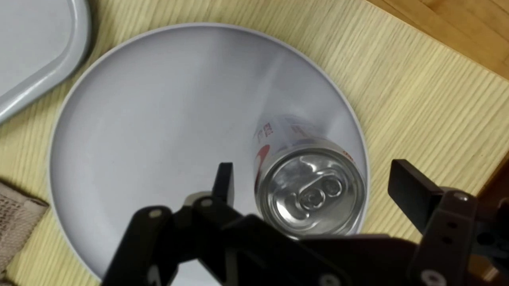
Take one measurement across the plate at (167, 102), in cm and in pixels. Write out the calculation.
Real size ~ 24.2 cm
Edge pixels: (49, 182), (329, 78)
Size in the image = sqrt((329 - 49)**2 + (182 - 78)**2) = 299 px
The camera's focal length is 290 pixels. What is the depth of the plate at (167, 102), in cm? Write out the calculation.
Distance = focal length * real size / size in the image = 290 * 24.2 / 299 = 23.5 cm
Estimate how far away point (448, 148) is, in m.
0.255
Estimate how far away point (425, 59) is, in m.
0.236
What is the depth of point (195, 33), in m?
0.218
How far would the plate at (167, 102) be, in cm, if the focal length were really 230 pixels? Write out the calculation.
Distance = focal length * real size / size in the image = 230 * 24.2 / 299 = 18.6 cm
